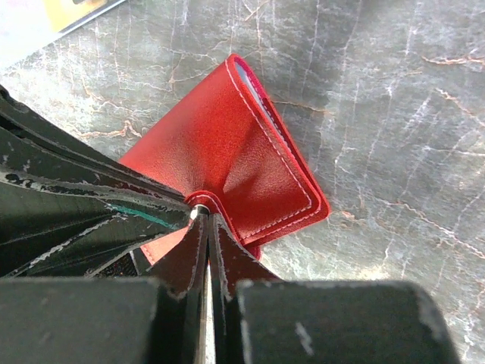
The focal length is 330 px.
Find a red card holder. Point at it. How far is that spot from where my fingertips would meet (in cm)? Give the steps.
Where the fingertips would meet: at (209, 221), depth ≈ 14.9 cm
Red card holder: at (219, 151), depth ≈ 14.0 cm
Ahead = object depth − fingertip depth = 14.0 − 14.9 = -0.9 cm
Right of the fingertips ≈ 0.4 cm
Down from the fingertips ≈ -3.1 cm
Total distance = √(ahead² + right² + down²) = √((-0.9)² + 0.4² + (-3.1)²) = 3.3 cm
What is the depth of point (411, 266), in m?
0.128
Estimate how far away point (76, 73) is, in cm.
20.6
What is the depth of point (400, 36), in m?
0.111
